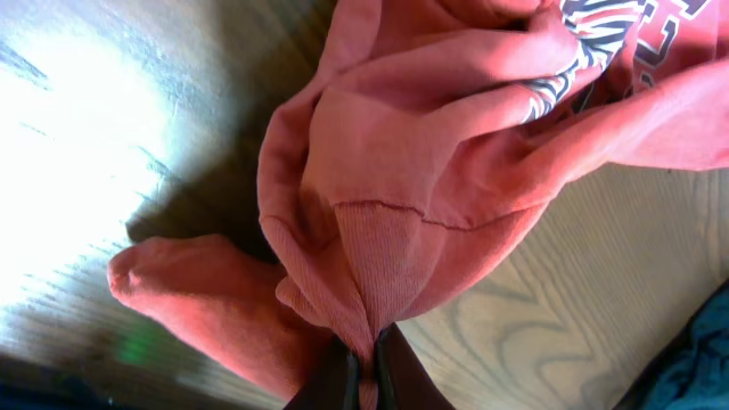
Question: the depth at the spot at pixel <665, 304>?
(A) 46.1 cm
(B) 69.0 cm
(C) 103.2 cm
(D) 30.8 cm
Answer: A

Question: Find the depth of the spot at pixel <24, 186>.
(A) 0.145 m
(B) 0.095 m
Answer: A

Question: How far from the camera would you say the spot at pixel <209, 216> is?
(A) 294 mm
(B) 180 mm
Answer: B

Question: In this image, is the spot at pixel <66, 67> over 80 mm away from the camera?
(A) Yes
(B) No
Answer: A

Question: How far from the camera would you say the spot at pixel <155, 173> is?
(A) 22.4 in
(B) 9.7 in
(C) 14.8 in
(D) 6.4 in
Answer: D

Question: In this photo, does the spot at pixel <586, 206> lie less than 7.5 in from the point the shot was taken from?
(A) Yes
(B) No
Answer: B

